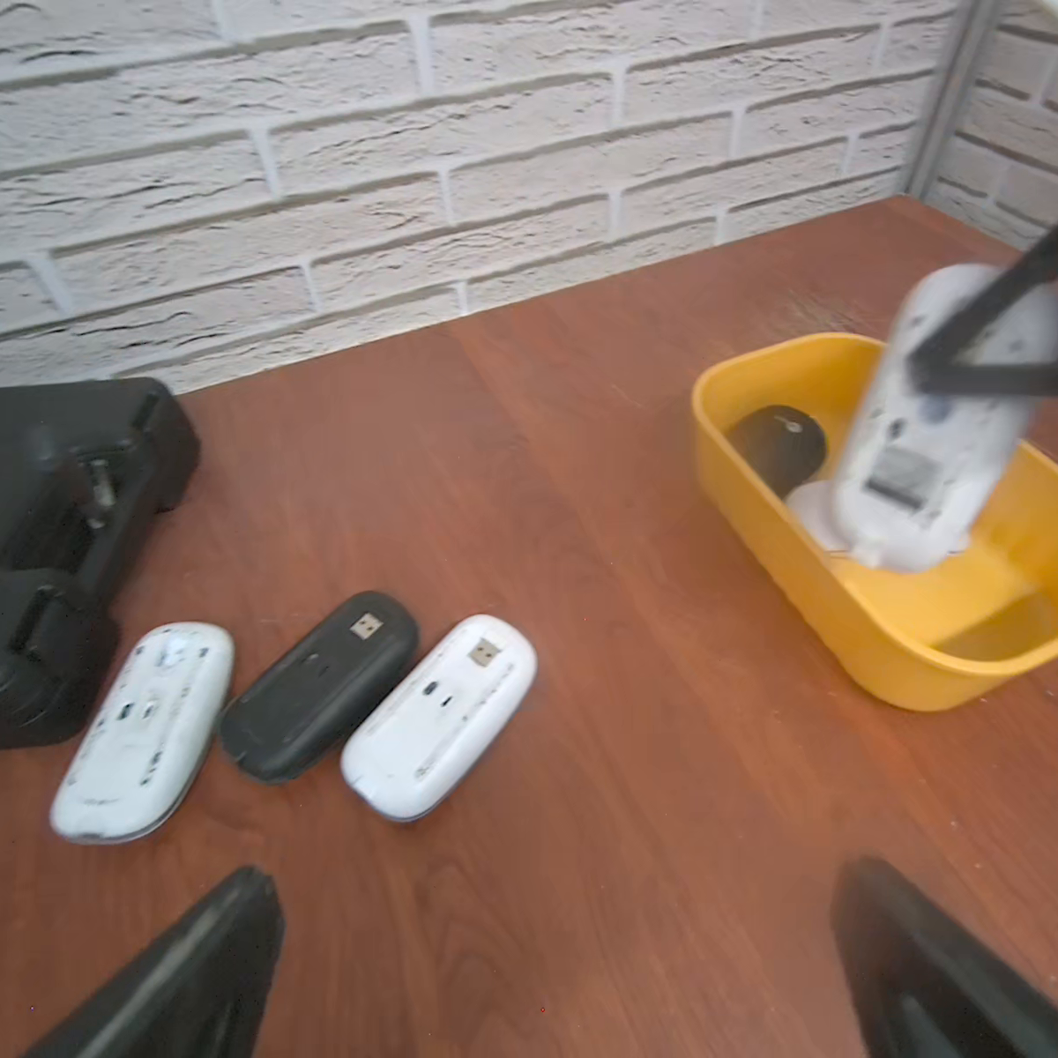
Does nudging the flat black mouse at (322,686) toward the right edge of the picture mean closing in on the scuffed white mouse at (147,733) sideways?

No.

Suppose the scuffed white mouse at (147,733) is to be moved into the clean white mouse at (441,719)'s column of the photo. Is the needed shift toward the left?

No.

